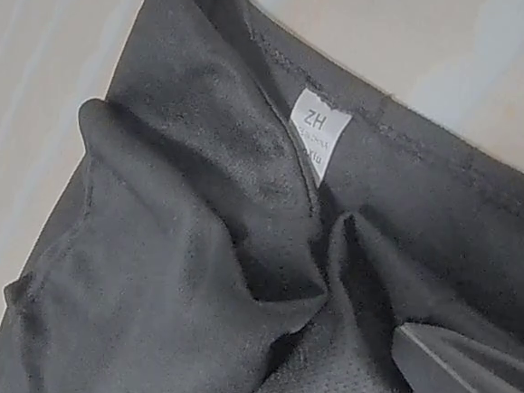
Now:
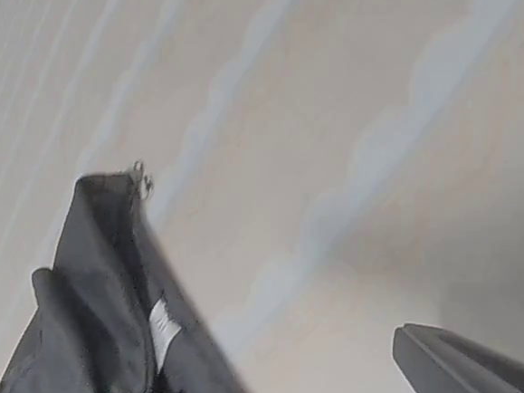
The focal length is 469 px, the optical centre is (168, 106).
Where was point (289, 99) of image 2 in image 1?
out of view
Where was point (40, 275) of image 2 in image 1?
[89, 109]
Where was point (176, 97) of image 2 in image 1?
out of view
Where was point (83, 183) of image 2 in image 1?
out of view
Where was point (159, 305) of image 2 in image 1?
[308, 95]
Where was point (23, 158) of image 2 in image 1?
[31, 18]
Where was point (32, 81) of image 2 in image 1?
out of view
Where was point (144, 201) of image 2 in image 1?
out of view
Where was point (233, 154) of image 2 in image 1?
out of view
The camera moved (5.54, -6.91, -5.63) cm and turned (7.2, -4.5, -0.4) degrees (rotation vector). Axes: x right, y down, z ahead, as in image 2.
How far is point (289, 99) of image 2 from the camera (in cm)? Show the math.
In image 1: out of view, so can't triangulate
Estimated depth ~ 16.0 cm
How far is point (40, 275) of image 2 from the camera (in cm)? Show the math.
In image 1: (89, 109)
Lens distortion: too large to triangulate
Estimated depth ~ 25.1 cm
